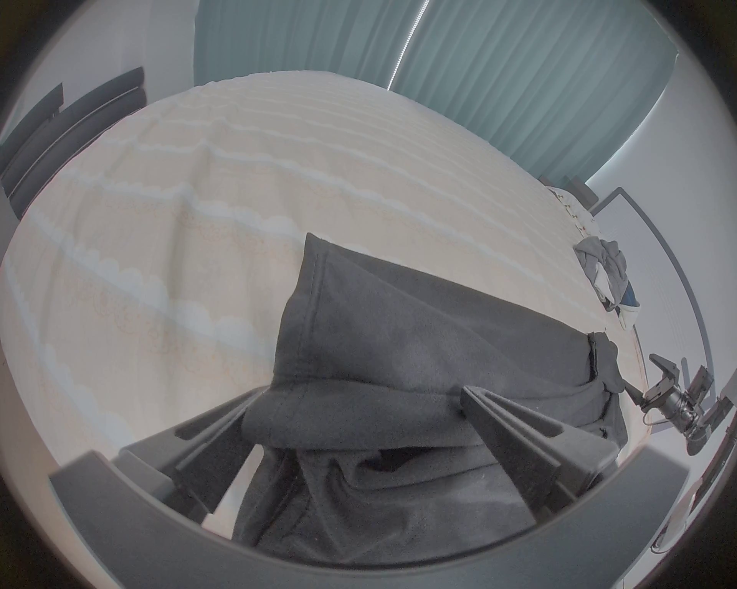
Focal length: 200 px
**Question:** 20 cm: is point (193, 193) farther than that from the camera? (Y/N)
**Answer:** N.

